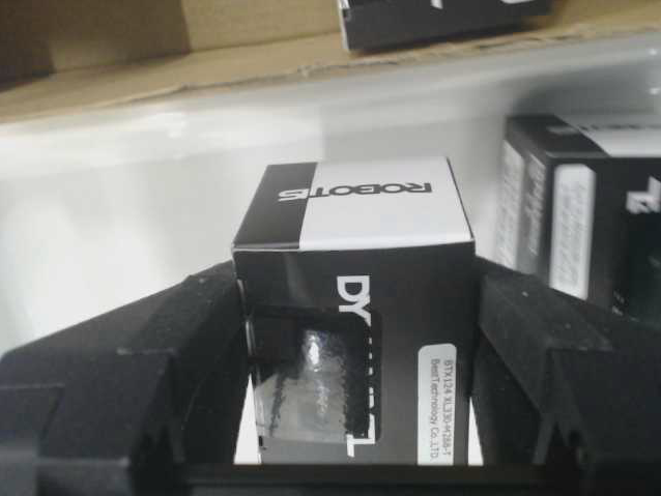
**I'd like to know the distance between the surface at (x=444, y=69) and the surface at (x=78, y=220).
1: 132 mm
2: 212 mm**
1

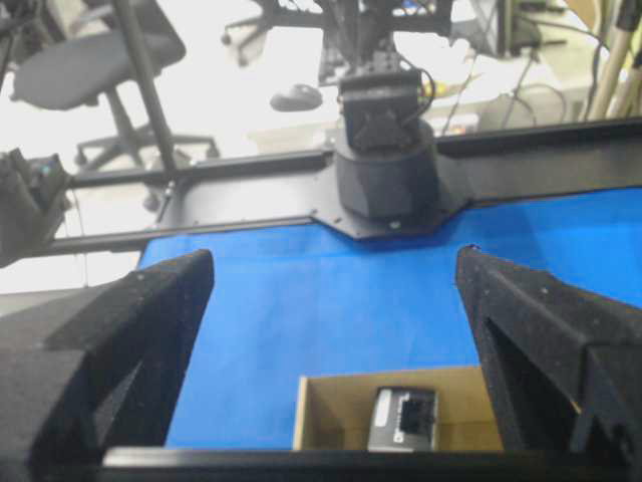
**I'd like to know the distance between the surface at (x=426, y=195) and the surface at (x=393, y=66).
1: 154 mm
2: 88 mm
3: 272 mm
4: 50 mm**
1

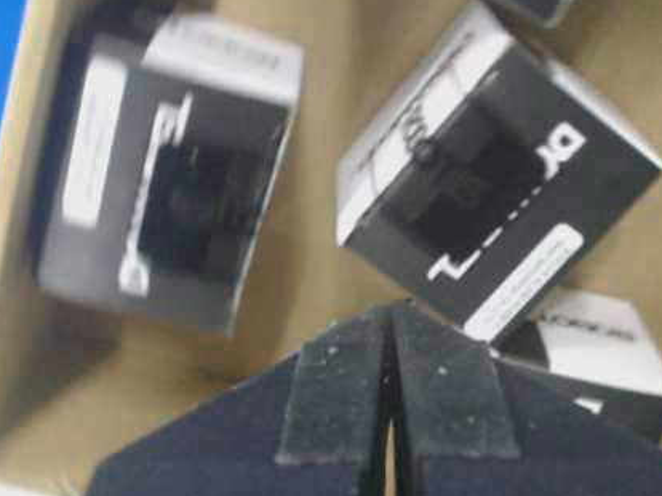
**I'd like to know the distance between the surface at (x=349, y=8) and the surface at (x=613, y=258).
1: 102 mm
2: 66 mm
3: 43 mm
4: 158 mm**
1

